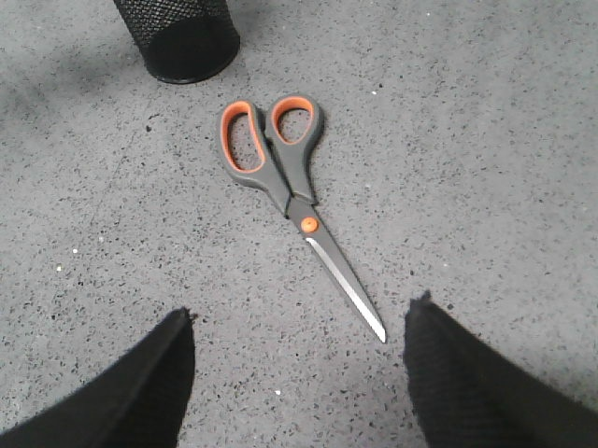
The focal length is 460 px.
Measured from the camera, the spot at (x=177, y=204) is 0.31 metres away.
Measured from the camera, the spot at (x=474, y=400) is 0.08 metres away.
Measured from the camera, the spot at (x=122, y=284) is 0.29 metres away.
Measured from the camera, the spot at (x=2, y=228) is 0.32 metres away.
Measured from the camera, the spot at (x=505, y=211) is 0.27 metres away.
Measured from the camera, the spot at (x=529, y=345) is 0.23 metres away.
The distance from the spot at (x=474, y=400) to the spot at (x=177, y=204) is 0.26 metres.
